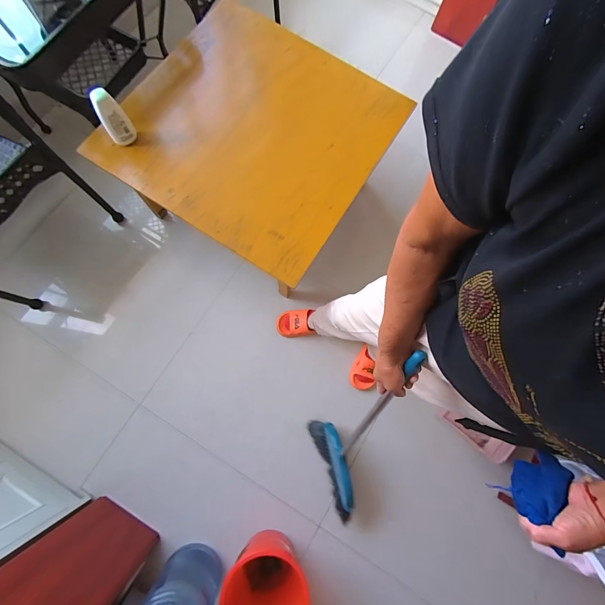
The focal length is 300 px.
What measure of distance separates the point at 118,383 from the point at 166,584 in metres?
0.659

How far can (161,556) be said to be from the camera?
105.4cm

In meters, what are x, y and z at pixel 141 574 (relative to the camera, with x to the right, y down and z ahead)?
(-0.526, 0.887, 0.995)

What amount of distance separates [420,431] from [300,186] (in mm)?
1295

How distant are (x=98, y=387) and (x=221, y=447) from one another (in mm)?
519

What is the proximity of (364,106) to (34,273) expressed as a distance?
1618mm

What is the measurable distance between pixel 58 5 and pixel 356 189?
969mm

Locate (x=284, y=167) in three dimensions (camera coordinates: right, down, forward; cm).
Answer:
(-5.6, -41.9, 94.8)

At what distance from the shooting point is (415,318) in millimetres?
450

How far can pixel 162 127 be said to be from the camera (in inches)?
40.18

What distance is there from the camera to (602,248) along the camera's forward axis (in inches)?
6.34

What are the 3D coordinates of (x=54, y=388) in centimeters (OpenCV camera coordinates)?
(-91.6, 31.6, 112.4)

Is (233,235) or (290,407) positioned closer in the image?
(233,235)

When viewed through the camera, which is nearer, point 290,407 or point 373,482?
point 290,407

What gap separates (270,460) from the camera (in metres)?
1.157

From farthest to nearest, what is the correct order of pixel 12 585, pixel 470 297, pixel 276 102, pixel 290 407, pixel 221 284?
pixel 221 284 > pixel 290 407 > pixel 276 102 > pixel 12 585 > pixel 470 297

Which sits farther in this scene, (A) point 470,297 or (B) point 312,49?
(B) point 312,49

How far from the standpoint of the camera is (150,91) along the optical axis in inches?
41.60

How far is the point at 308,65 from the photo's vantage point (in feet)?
3.468

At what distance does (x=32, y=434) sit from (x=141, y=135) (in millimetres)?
1133

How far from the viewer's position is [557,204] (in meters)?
0.172

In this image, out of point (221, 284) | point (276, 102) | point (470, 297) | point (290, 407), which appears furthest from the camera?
point (221, 284)

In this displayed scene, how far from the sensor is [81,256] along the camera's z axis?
1560mm
